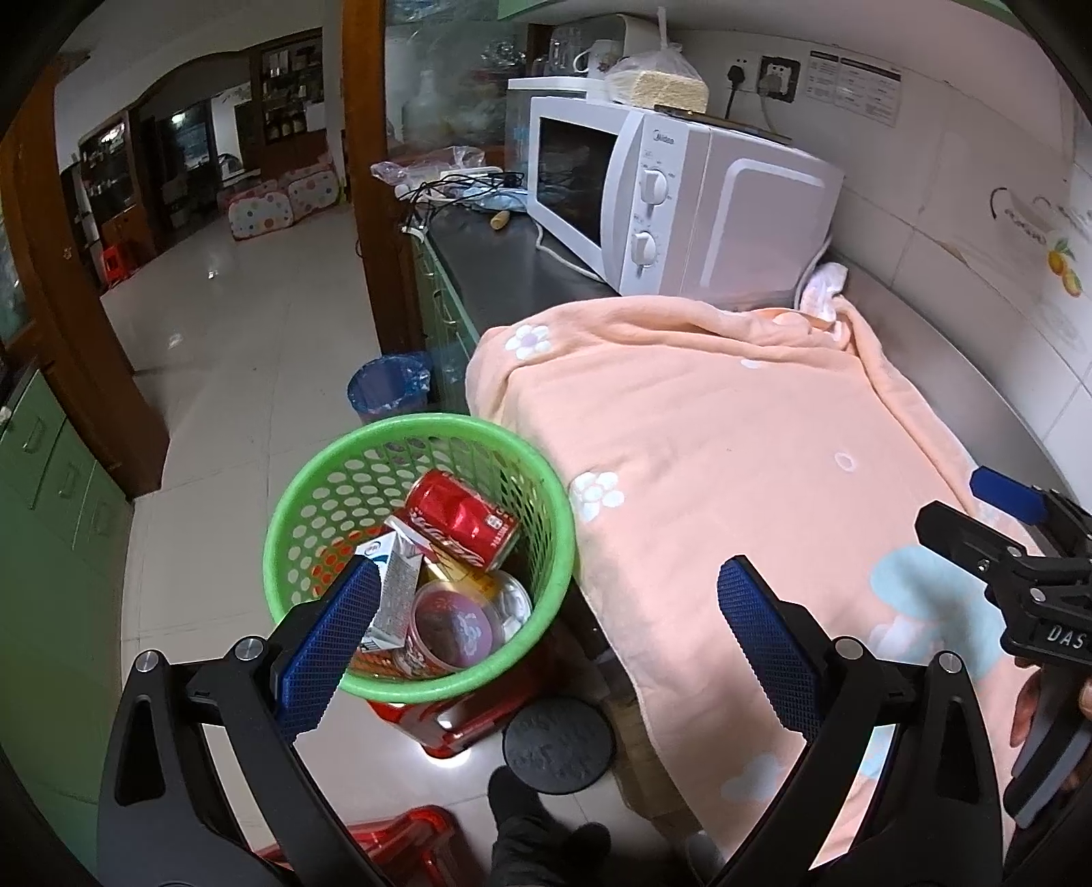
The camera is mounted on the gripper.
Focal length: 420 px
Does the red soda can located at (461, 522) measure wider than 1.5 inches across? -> Yes
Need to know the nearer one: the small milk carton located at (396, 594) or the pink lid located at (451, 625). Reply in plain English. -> Between the small milk carton located at (396, 594) and the pink lid located at (451, 625), the one that comes first in depth is the small milk carton.
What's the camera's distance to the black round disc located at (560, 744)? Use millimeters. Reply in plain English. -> The z-distance from the camera to the black round disc located at (560, 744) is 629 millimeters.
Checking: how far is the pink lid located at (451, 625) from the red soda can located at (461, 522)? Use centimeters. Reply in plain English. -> The pink lid located at (451, 625) and the red soda can located at (461, 522) sit about 11.1 centimeters from each other.
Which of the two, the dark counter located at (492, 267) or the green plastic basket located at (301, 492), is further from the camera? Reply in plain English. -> Between the green plastic basket located at (301, 492) and the dark counter located at (492, 267), the one that lies farther from the camera is the dark counter.
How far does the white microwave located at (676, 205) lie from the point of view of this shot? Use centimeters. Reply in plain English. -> The white microwave located at (676, 205) has a depth from the camera of 35.7 centimeters.
